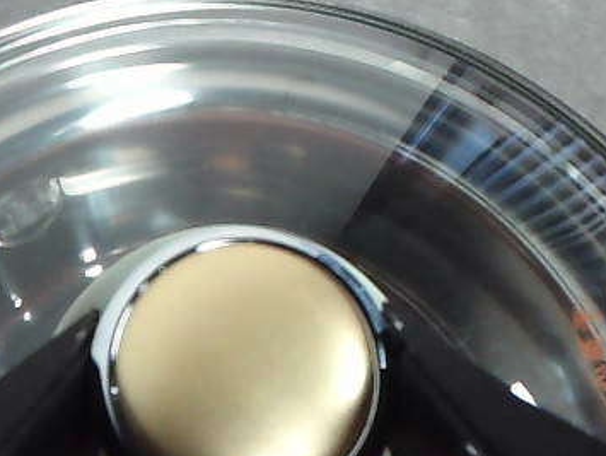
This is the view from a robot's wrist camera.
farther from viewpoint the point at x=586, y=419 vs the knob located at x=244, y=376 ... the point at x=586, y=419
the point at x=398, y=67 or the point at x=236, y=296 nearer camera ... the point at x=236, y=296
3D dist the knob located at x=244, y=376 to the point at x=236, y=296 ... 0.011 metres
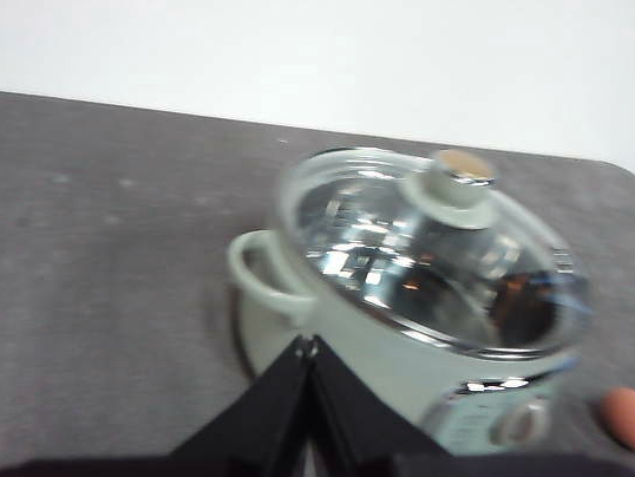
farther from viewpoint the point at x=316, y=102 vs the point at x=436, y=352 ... the point at x=316, y=102
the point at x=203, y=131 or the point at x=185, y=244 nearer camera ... the point at x=185, y=244
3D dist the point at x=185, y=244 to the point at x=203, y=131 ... 0.257 metres
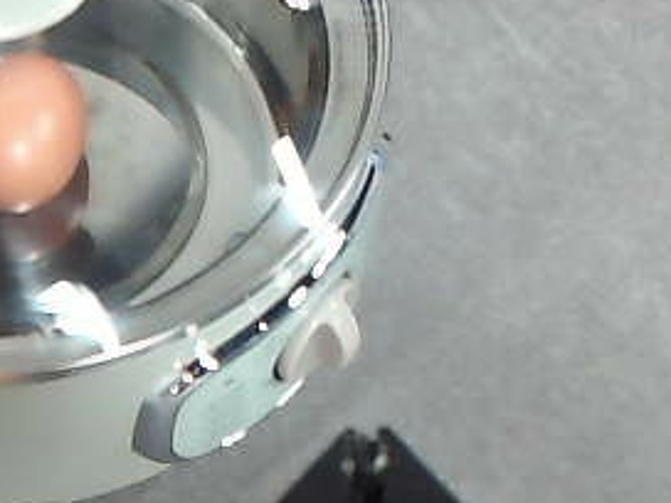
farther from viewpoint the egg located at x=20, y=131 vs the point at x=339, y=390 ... the point at x=339, y=390
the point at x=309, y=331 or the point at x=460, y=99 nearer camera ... the point at x=309, y=331
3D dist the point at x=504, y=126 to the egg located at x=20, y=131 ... 0.231 metres
